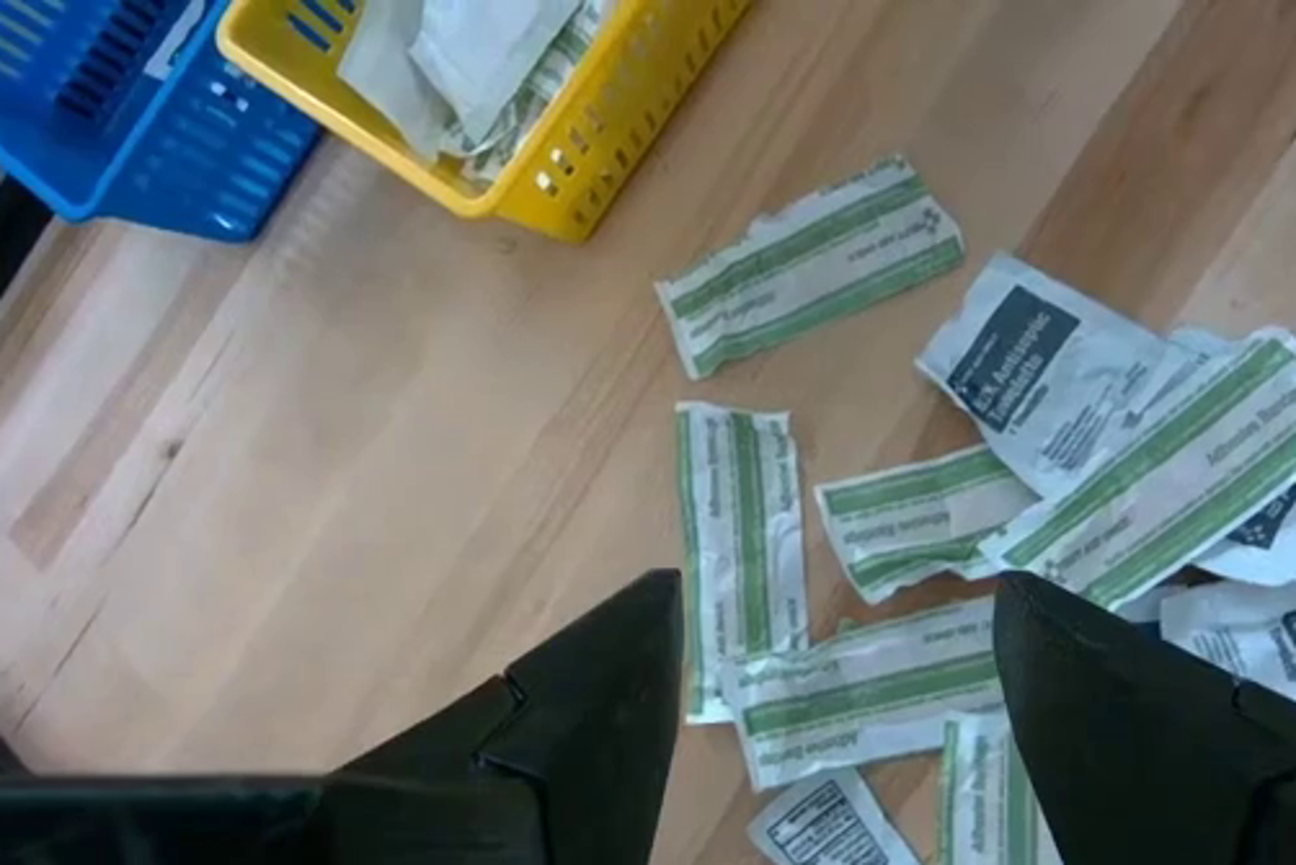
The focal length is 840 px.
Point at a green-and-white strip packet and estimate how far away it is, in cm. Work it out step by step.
Pixel: (863, 241)
Edges: (672, 327), (938, 206)
Size in pixels = √((938 − 672)² + (327 − 206)²) = 292 px
True size ≈ 8.1 cm
Distance from the camera = focal length × true size ÷ size in pixels = 840 × 8.1 ÷ 292 = 23.3 cm
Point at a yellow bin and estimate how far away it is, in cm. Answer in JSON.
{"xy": [592, 163], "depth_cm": 23.0}
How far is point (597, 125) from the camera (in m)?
0.22
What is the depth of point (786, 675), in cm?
21.9
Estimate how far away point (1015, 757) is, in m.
0.20
